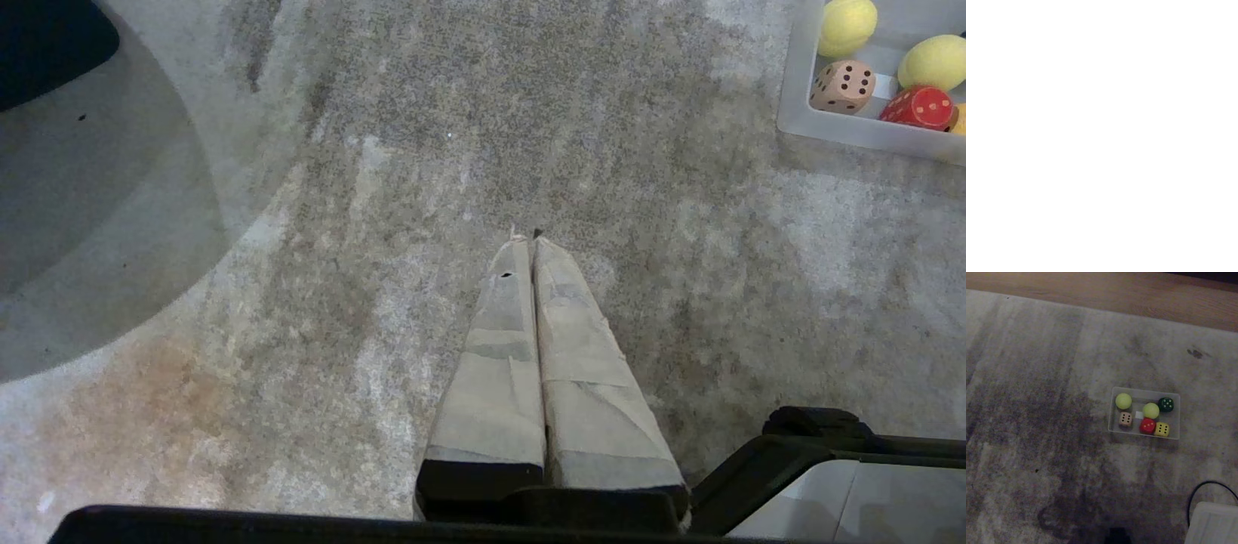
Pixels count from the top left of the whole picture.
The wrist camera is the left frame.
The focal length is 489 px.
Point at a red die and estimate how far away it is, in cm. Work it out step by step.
Position in the image: (917, 107)
Opposite edges: (914, 126), (922, 85)
Apparent size = √((922 - 914)² + (126 - 85)²) = 42 px
True size ≈ 4.7 cm
Depth = focal length × true size / apparent size = 489 × 4.7 / 42 = 54.7 cm
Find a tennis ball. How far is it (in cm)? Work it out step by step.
Position in the image: (847, 26)
Opposite edges: (821, 29), (874, 29)
Apparent size = 874 - 821 = 53 px
True size ≈ 5.8 cm
Depth = focal length × true size / apparent size = 489 × 5.8 / 53 = 53.5 cm
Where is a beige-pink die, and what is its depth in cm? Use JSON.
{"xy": [843, 87], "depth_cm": 55.9}
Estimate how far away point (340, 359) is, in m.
0.60
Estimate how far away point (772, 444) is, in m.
0.38
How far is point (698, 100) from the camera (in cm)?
61.3
